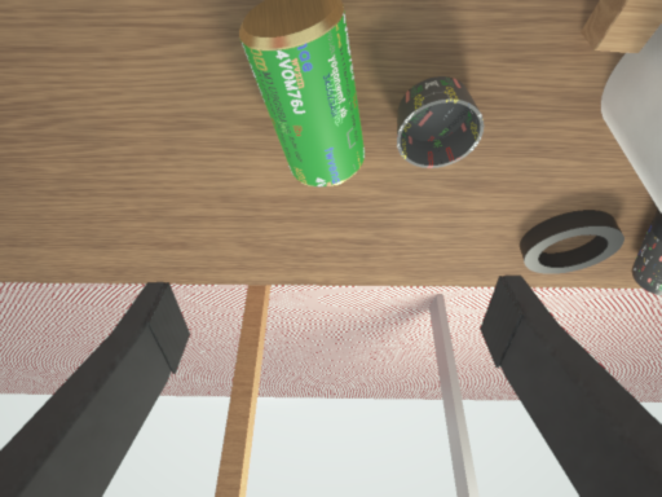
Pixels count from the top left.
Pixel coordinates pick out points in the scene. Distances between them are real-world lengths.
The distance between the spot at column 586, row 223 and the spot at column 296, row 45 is 37.9 centimeters.
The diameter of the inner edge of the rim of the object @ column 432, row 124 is 6.2 centimeters.
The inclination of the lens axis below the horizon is 34°.
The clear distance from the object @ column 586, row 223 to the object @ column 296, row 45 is 26.2 centimeters.
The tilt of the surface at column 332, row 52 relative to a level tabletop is 48°.
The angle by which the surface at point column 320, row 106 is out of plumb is 72°.
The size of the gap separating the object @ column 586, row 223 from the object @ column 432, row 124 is 19.3 centimeters.
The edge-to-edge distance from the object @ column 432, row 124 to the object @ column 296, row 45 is 2.7 centimeters.
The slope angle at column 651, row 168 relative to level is 90°.
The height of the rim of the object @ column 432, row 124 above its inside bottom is 2.9 centimeters.
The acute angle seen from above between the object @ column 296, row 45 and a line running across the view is 79°.
